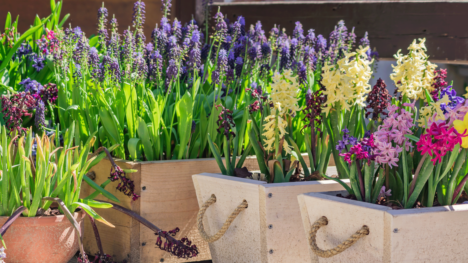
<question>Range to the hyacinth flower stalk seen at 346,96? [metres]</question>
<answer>1.22</answer>
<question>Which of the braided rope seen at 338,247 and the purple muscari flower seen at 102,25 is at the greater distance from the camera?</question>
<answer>purple muscari flower</answer>
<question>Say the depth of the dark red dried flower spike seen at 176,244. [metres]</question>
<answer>1.21</answer>
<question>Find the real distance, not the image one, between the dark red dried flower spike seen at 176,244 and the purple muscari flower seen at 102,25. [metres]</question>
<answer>0.61</answer>
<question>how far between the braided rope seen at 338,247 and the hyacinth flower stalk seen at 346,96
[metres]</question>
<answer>0.33</answer>
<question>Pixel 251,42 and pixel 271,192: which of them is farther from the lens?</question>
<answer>pixel 251,42</answer>
